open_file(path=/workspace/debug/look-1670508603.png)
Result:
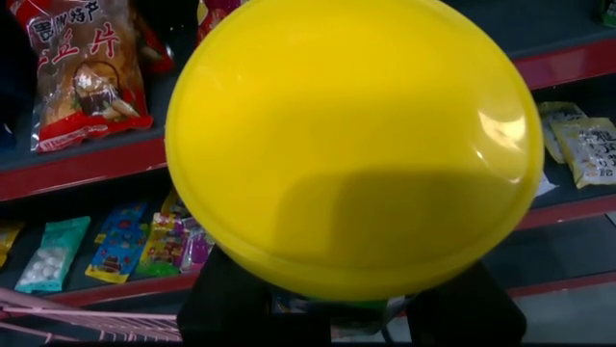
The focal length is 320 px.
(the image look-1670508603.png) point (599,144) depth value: 72.5 centimeters
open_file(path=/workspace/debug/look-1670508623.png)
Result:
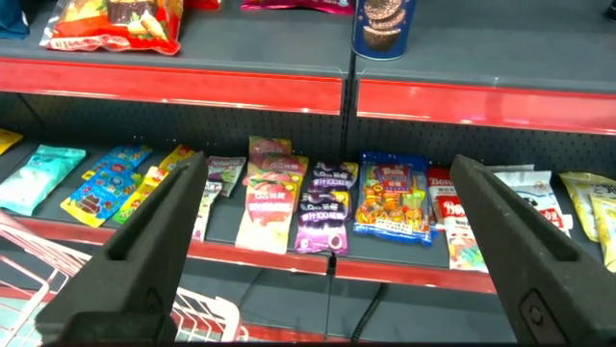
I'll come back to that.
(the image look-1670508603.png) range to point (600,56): 36.9 centimeters
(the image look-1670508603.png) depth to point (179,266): 73.4 centimeters
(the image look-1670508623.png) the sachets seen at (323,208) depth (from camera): 70.1 centimeters
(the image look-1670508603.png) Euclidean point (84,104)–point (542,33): 60.6 centimeters
